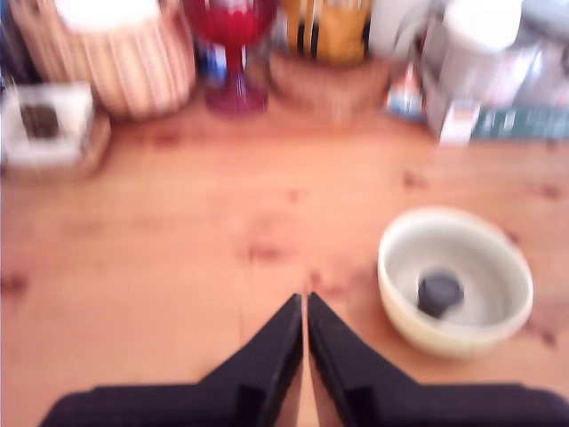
(1) What's the z-distance of point column 197, row 390 from the camera (centimeters)? Leave out the unit.
Solution: 5.8
(2) is point column 316, row 309 closer than 7.7 cm to the camera
Solution: no
(3) between point column 261, row 375 and point column 433, row 406 which is further from camera
Solution: point column 261, row 375
(4) Tell me how far into the scene point column 323, row 70 sits, measured from the camera. [centimeters] Leave out the unit.
Solution: 54.9
(5) What is the depth value of point column 260, row 403 (centimeters)? Leave out the unit.
Solution: 6.9
(6) Q: distance between point column 261, row 375 and point column 260, row 403 (centimeters)? Leave out the unit.
Solution: 1.2
(7) Give me the depth of point column 220, row 411. [centimeters] Leave out the unit.
Solution: 5.3
